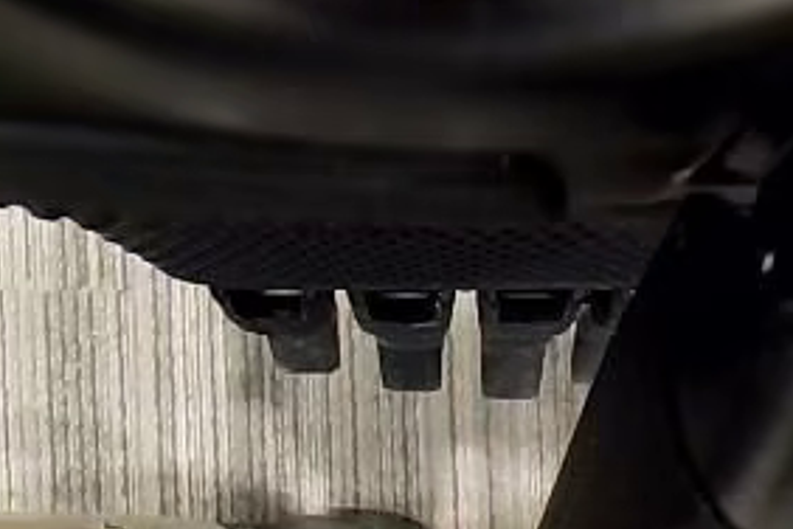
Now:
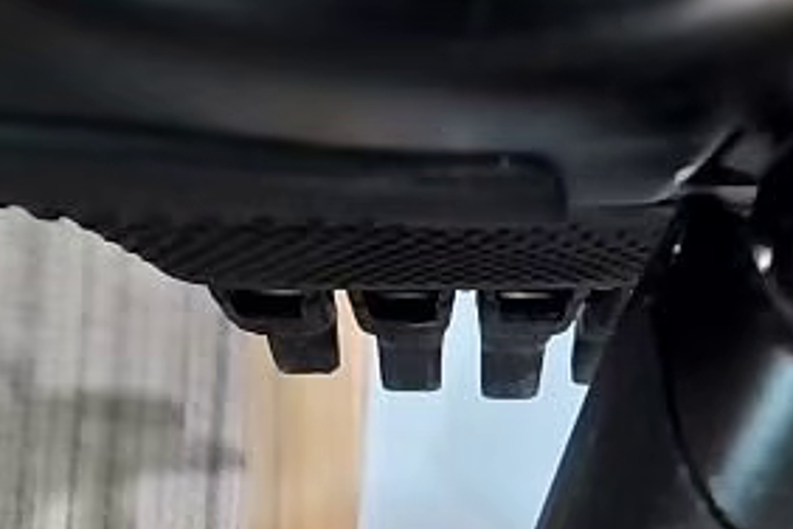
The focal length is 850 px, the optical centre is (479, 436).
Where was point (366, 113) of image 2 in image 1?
on the gripper
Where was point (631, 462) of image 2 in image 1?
on the gripper
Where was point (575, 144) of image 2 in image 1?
on the gripper
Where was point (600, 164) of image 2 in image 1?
on the gripper
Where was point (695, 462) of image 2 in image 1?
on the gripper
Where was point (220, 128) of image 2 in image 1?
on the gripper
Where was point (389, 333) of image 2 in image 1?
on the gripper
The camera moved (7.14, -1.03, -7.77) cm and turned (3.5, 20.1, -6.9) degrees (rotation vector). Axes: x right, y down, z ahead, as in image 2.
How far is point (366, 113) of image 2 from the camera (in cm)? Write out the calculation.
Same point in image 1: it moves with the camera, so can't triangulate
Estimated depth: about 5.8 cm
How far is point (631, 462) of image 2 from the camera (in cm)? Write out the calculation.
Same point in image 1: it moves with the camera, so can't triangulate
Estimated depth: about 7.7 cm
